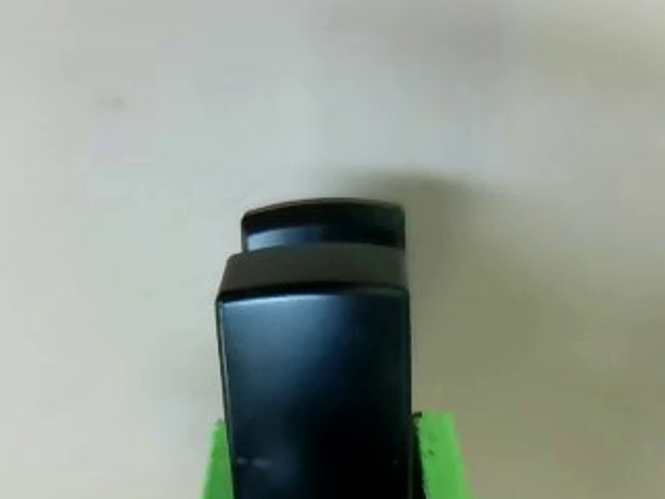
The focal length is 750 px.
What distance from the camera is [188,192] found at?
0.204 m

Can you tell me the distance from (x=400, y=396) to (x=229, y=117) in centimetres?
11.1

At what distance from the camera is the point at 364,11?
0.617ft

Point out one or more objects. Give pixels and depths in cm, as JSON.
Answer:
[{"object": "black stapler", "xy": [314, 391], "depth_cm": 11.0}]

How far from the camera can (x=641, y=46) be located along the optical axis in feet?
0.580

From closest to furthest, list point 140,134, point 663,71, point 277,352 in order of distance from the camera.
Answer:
1. point 277,352
2. point 663,71
3. point 140,134

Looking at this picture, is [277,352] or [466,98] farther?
[466,98]

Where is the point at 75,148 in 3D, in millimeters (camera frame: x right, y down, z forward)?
(-73, -29, 208)

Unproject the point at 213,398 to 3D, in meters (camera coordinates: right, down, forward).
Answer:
(-0.034, 0.042, 0.211)

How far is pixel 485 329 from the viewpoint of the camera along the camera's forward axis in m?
0.194

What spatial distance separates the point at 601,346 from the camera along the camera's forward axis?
7.45 inches

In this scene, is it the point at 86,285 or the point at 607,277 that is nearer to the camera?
the point at 607,277

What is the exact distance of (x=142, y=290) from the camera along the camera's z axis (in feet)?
0.690

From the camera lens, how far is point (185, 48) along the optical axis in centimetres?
19.8

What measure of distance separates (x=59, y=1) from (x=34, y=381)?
11.6cm

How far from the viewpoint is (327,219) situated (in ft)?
0.422

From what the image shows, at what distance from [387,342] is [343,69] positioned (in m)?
0.101

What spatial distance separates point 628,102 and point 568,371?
0.071 m
